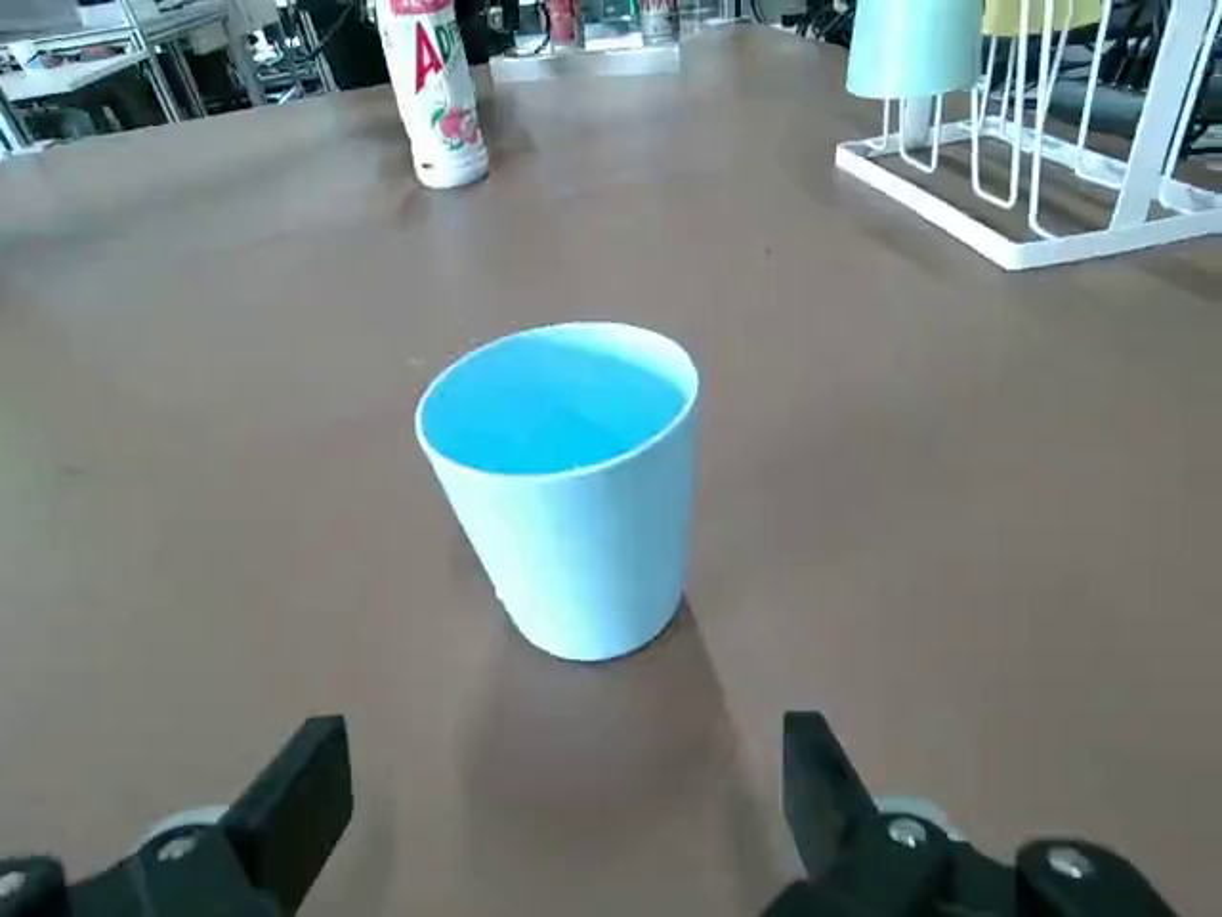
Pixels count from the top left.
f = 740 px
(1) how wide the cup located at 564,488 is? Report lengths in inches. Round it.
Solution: About 3 inches
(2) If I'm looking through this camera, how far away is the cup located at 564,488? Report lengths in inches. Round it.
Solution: About 7 inches
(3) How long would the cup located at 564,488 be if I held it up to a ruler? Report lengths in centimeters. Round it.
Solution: About 10 centimeters
